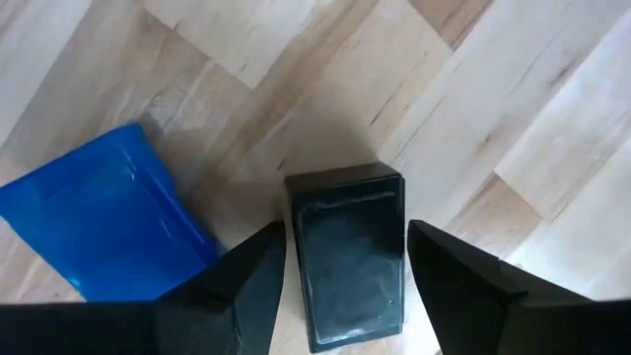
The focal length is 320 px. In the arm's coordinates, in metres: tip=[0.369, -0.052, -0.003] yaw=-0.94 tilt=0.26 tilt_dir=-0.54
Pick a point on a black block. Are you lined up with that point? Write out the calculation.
Black block: at (347, 200)
Spot straight below the gripper: (352, 231)
Offset right in the image ≈ -0.006 m
Offset up in the image ≈ 0.016 m
Image right, in the arm's axes = (cos(yaw), sin(yaw)) = (cos(-0.94), sin(-0.94)) = (0.590, -0.808)
Image up, in the arm's axes = (-sin(yaw), cos(yaw)) = (0.808, 0.590)
Move = offset right × image right + offset up × image up = -0.006 × (0.590, -0.808) + 0.016 × (0.808, 0.590) = (0.009, 0.014) m
New position = tip + move = (0.369, -0.052) + (0.009, 0.014) = (0.378, -0.038) m
Length of the move = √(0.009² + 0.014²) = 0.017 m
Lined up (within 0.02 m)? 0.017 < 0.02, so yes
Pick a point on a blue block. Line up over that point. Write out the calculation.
Blue block: at (95, 211)
Spot straight below the gripper: (352, 231)
Offset right in the image ≈ -0.071 m
Offset up in the image ≈ 0.018 m
Image right, in the arm's axes = (cos(yaw), sin(yaw)) = (cos(-0.94), sin(-0.94)) = (0.590, -0.808)
Image up, in the arm's axes = (-sin(yaw), cos(yaw)) = (0.808, 0.590)
Move = offset right × image right + offset up × image up = -0.071 × (0.590, -0.808) + 0.018 × (0.808, 0.590) = (-0.027, 0.068) m
New position = tip + move = (0.369, -0.052) + (-0.027, 0.068) = (0.342, 0.016) m
Length of the move = √((-0.027)² + 0.068²) = 0.073 m
Lined up already (within 0.02 m)? 0.073 ≥ 0.02, so no
